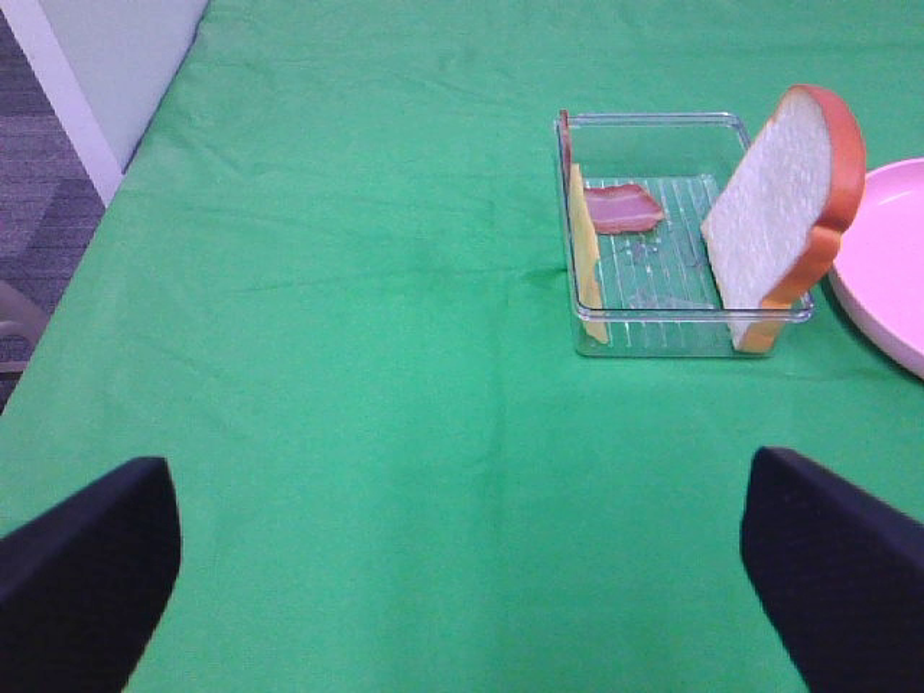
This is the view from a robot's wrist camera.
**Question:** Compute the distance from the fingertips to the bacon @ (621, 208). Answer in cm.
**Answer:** around 42.8 centimetres

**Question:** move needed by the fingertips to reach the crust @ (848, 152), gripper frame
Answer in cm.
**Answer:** 19.8 centimetres to the right, 2.1 centimetres up, 26.0 centimetres forward

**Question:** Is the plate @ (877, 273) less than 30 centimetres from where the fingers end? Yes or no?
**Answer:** no

